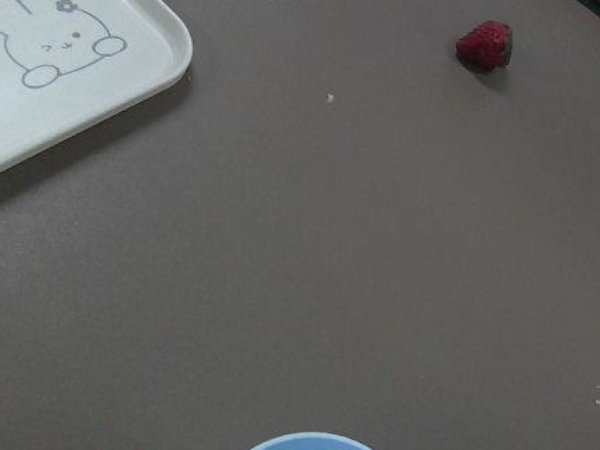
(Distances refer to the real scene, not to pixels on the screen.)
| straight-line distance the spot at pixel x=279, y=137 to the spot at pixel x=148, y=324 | 12.9 cm |
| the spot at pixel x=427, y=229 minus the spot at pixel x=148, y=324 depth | 7.2 cm |
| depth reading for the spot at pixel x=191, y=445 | 26.2 cm |
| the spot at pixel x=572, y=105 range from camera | 45.1 cm |
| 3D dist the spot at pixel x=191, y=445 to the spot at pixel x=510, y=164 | 25.8 cm |
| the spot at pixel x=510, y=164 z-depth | 40.1 cm |
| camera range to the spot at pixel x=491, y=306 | 34.1 cm |
